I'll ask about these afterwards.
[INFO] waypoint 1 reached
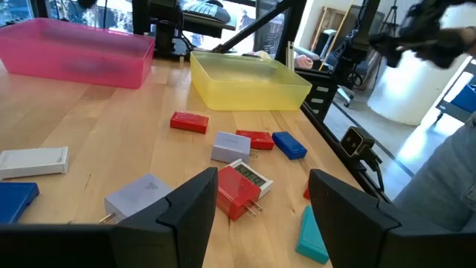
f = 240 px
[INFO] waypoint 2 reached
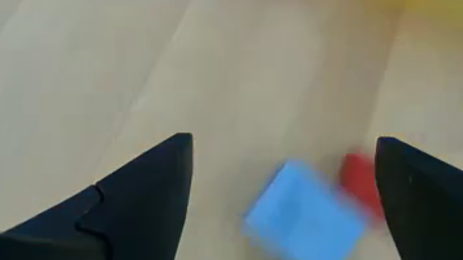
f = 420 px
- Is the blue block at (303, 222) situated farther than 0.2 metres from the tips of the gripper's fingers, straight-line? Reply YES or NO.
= NO
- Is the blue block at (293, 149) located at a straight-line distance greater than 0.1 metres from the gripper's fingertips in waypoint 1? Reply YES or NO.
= YES
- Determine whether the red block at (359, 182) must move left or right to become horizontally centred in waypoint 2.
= left
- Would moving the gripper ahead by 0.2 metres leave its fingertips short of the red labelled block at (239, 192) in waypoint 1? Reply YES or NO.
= NO
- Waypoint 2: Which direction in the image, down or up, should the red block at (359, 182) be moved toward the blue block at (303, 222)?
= down
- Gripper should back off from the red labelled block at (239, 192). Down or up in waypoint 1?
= up
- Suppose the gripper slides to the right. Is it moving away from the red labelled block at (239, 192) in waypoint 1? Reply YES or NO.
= YES
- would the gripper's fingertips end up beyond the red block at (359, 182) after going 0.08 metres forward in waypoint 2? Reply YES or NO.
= NO
